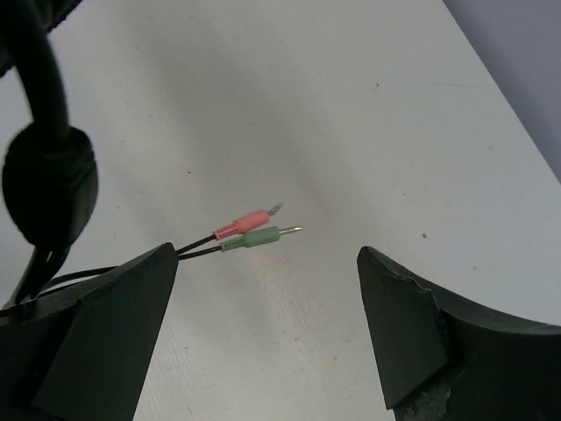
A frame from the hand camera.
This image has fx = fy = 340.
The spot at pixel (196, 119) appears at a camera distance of 41.0 cm.
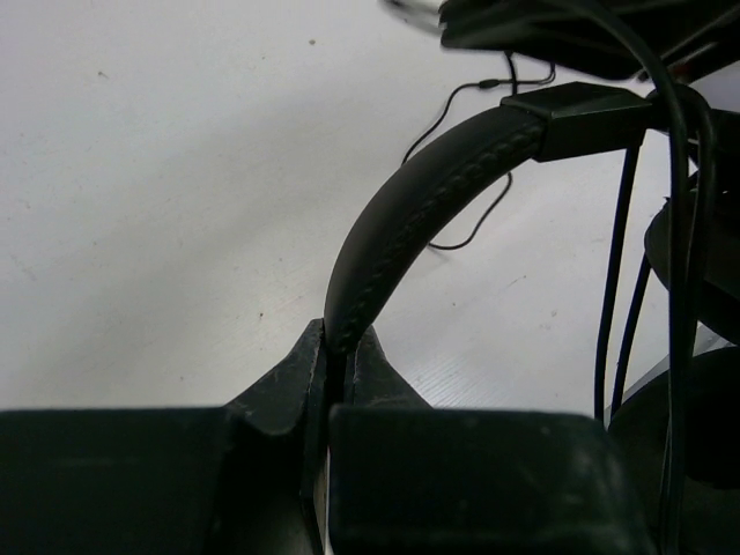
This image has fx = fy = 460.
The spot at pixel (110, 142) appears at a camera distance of 40.5 cm.
